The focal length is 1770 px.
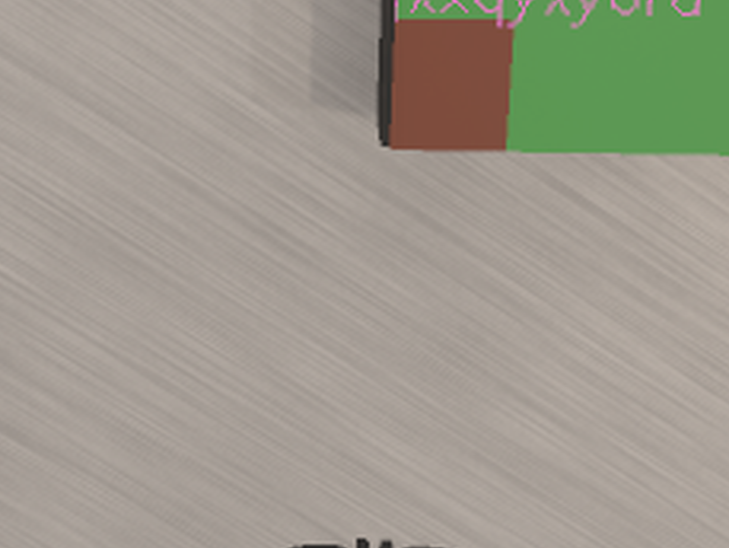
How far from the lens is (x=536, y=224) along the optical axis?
8.52 inches

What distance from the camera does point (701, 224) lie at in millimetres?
217

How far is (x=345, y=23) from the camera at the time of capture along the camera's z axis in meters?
0.206

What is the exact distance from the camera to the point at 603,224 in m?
0.217
